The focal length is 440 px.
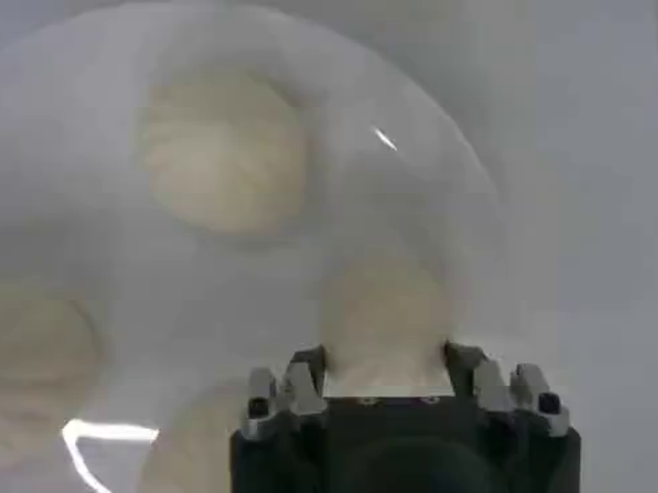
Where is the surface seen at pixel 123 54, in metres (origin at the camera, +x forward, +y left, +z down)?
(0.208, 0.093, -0.088)

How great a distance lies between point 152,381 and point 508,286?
199 mm

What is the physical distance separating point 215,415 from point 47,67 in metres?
0.18

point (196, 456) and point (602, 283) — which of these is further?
point (602, 283)

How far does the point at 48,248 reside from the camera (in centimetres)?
21.2

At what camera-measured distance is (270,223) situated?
0.753ft

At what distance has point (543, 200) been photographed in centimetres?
26.8

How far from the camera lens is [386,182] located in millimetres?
241

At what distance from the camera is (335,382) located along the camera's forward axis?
0.20 metres

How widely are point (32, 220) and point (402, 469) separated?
0.645 feet

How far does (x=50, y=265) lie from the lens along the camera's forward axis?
212mm

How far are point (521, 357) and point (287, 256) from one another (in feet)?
0.50

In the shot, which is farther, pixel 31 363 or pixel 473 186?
pixel 473 186

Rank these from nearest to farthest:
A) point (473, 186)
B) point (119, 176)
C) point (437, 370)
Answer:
point (437, 370), point (119, 176), point (473, 186)

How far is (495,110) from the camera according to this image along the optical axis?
265 mm

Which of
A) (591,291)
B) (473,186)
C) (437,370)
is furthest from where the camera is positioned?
(591,291)

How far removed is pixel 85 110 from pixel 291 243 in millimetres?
113

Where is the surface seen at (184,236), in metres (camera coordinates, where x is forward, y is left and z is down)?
(0.226, 0.072, -0.005)

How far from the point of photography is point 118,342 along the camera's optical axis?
0.22 metres

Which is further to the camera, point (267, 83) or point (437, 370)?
point (267, 83)

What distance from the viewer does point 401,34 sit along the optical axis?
257 mm

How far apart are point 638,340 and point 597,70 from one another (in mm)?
186

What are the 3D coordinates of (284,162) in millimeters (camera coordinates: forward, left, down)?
(225, 22, -42)
